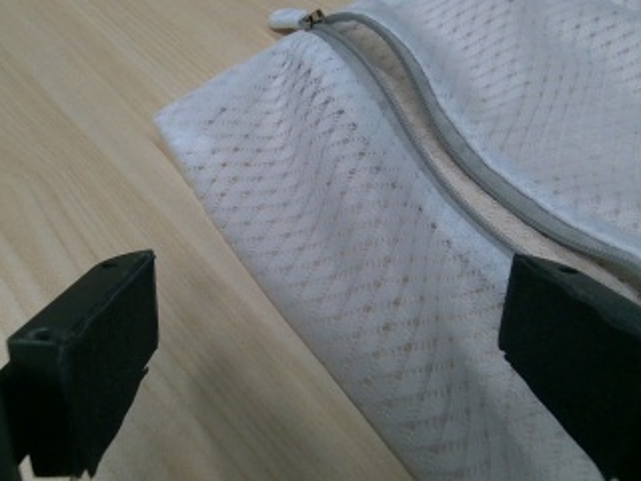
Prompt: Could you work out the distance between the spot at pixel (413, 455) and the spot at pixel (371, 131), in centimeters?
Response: 9.0

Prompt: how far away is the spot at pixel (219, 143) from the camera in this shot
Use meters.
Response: 0.141

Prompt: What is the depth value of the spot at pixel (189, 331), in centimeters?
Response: 11.4

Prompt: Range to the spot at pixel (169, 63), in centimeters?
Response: 16.2

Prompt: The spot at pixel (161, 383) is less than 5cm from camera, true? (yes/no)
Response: no

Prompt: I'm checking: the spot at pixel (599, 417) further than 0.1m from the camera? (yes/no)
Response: no

